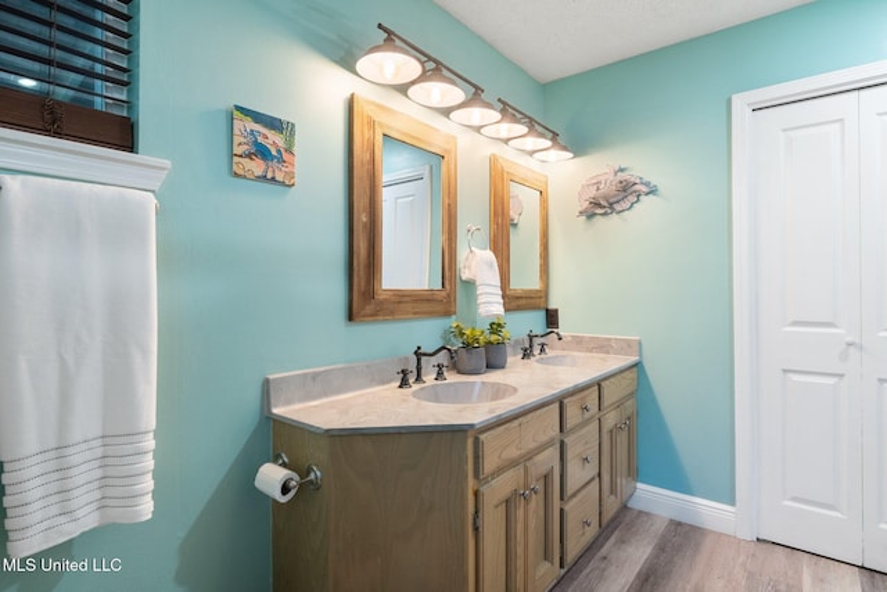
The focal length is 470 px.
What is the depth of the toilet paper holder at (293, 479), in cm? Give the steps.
Endpoints: (270, 475), (321, 475)
Physical size ≈ 14.1 cm
Size in the image = 321 - 270 = 51 px
Depth = focal length · physical size / size in the image = 470 · 14.1 / 51 = 129.9 cm
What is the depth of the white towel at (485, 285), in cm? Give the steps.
Endpoints: (476, 248), (485, 317)
Physical size ≈ 31.8 cm
Size in the image = √((485 - 476)² + (317 - 248)²) = 70 px
Depth = focal length · physical size / size in the image = 470 · 31.8 / 70 = 213.5 cm
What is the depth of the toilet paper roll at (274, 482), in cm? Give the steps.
Endpoints: (256, 472), (296, 492)
Physical size ≈ 12.0 cm
Size in the image = √((296 - 256)² + (492 - 472)²) = 45 px
Depth = focal length · physical size / size in the image = 470 · 12.0 / 45 = 125.3 cm
